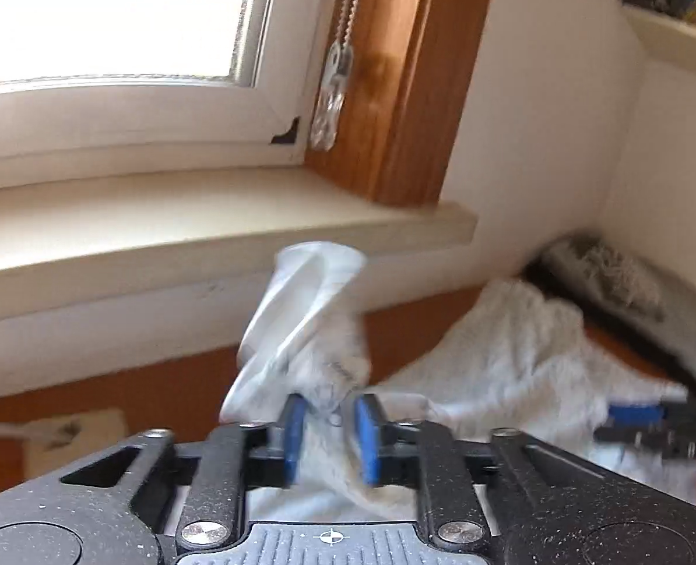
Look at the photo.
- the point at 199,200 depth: 11.5 inches
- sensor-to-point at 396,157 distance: 13.3 inches
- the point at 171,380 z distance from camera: 11.5 inches
